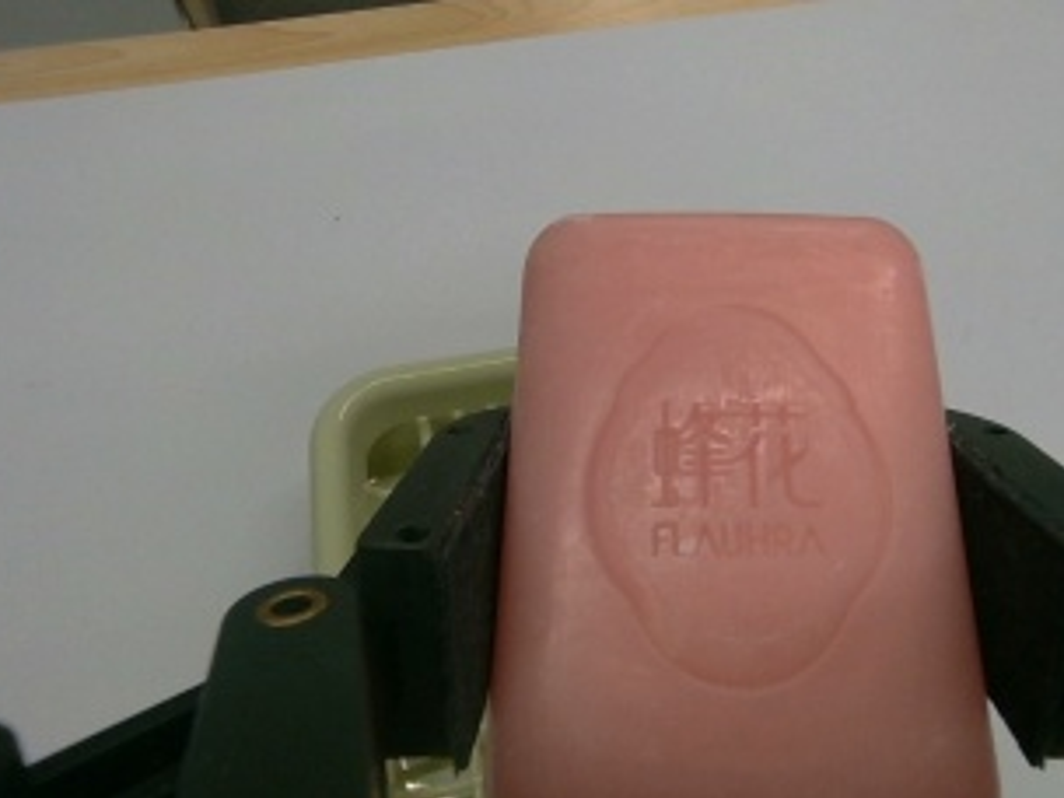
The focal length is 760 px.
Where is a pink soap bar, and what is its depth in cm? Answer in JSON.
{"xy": [736, 673], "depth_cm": 7.4}
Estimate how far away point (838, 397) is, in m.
0.085
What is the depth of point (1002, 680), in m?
0.080
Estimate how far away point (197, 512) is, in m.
0.194
